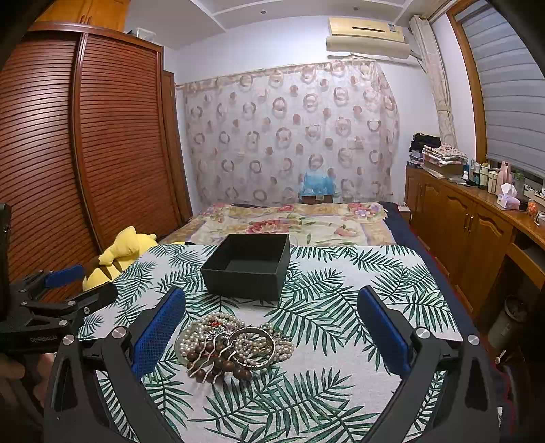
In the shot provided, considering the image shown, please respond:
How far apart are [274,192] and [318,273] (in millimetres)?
1937

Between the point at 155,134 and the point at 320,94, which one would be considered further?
the point at 320,94

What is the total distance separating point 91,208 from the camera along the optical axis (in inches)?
28.46

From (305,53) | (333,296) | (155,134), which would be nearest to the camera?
(333,296)

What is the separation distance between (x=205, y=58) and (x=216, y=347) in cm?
270.4

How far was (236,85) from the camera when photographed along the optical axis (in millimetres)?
1827

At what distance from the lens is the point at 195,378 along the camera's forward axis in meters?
0.20

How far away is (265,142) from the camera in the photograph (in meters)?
2.05

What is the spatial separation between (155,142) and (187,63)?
1.57 metres

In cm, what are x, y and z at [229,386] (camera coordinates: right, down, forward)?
(-4.9, 18.3, 19.2)

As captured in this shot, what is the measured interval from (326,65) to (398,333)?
2.32 m

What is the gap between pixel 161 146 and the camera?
122.2cm

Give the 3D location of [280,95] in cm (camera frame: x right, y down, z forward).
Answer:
(9.3, -135.8, 181.8)

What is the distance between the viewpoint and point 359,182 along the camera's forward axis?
6.551 ft

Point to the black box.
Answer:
(246, 269)

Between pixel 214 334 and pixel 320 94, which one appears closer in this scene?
pixel 214 334

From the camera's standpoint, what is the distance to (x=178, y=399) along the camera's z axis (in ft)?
0.56

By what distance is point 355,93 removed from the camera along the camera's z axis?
1641 mm
